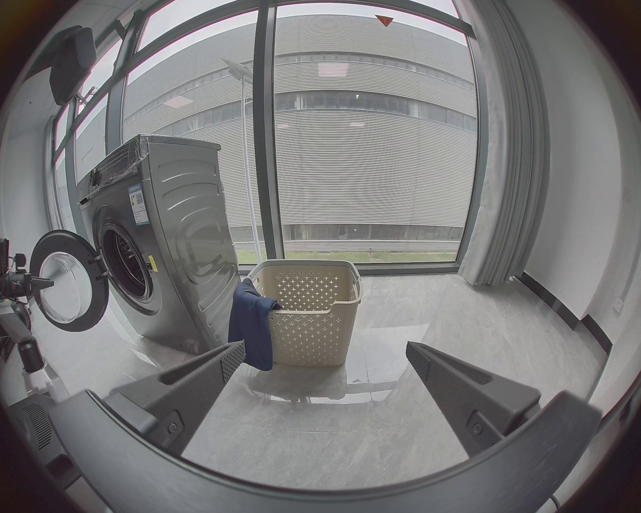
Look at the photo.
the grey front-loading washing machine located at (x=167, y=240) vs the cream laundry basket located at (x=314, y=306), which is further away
That would be the cream laundry basket.

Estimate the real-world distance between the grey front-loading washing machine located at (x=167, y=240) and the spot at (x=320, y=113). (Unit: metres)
Around 1.017 m, point to point.

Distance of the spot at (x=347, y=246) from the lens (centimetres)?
It's 122.8 cm away.

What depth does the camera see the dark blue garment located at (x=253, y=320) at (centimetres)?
Somewhere near 44.7 cm.

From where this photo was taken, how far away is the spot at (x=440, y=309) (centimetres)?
It's 86.0 cm away.

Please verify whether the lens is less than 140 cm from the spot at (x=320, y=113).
yes

